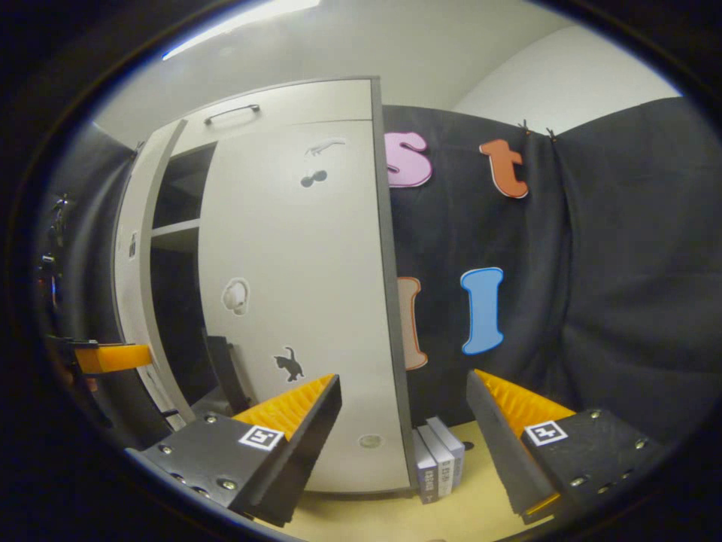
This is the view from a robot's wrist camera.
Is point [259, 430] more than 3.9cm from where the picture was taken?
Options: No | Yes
Yes
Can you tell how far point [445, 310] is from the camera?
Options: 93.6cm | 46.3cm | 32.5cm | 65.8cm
65.8cm
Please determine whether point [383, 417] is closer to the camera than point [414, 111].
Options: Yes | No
Yes
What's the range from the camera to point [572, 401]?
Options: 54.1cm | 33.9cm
54.1cm
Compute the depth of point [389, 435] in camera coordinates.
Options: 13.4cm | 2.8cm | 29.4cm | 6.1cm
29.4cm
